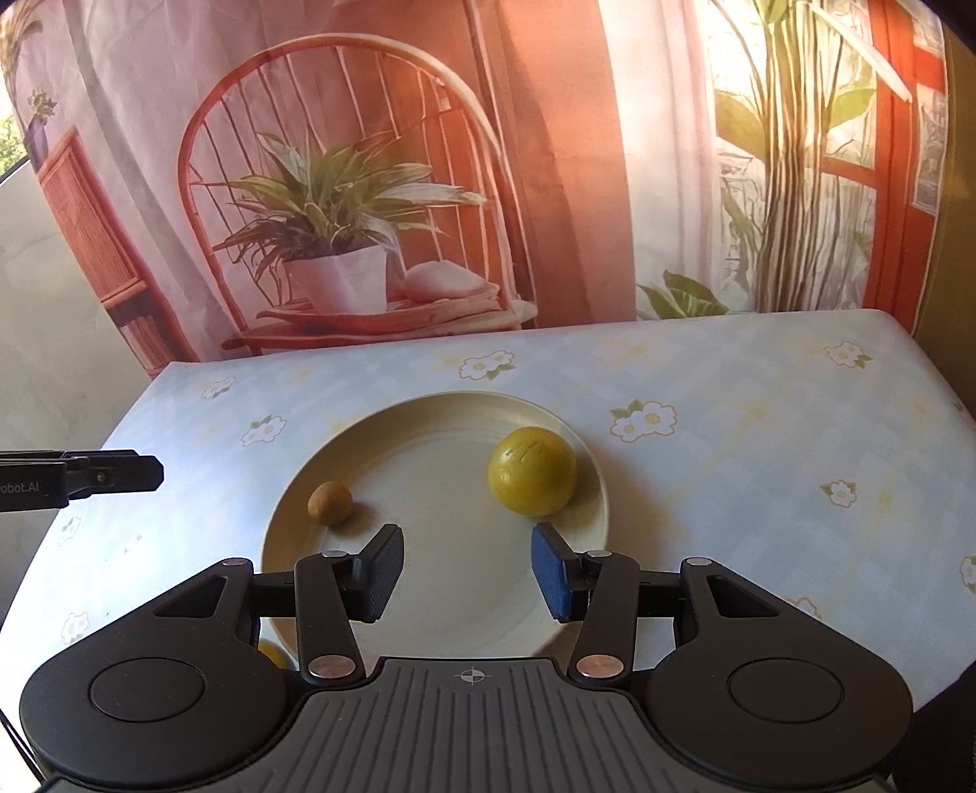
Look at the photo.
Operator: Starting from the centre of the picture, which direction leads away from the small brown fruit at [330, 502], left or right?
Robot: right
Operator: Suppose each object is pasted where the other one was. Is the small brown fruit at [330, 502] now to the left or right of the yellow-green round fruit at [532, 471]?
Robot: right
